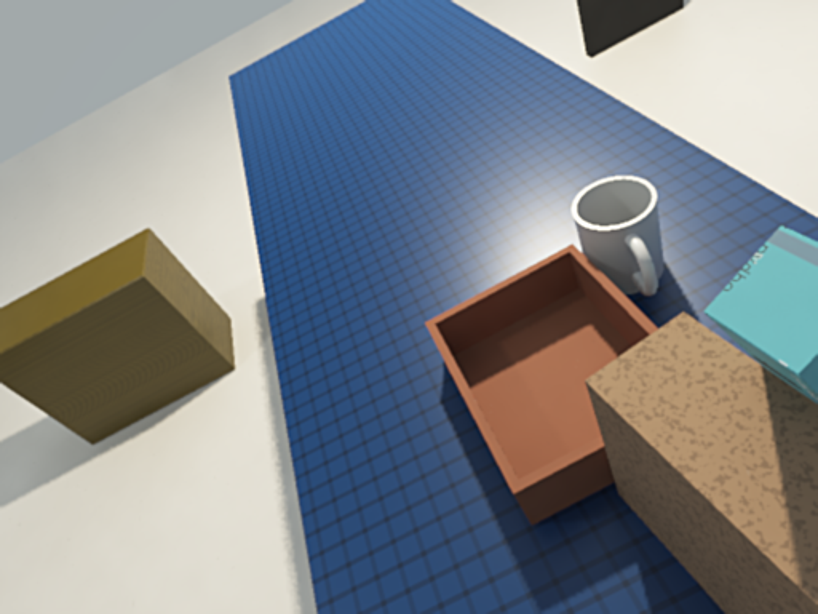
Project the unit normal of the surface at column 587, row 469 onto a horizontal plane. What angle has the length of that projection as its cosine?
~0°
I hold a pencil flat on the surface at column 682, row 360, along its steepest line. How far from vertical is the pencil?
~90°
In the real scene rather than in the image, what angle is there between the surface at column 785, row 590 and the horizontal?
~90°
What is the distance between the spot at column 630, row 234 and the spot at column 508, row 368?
~15 centimeters
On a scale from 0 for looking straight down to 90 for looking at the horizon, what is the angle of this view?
~49°
